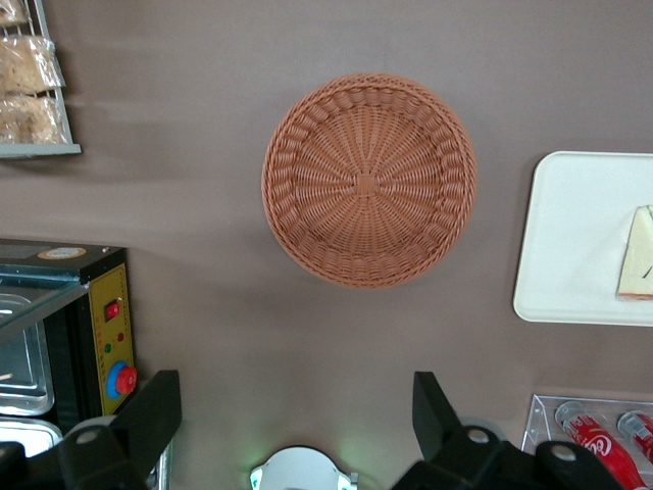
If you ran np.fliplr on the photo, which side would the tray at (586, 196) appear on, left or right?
left
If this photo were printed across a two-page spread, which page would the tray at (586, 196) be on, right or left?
right
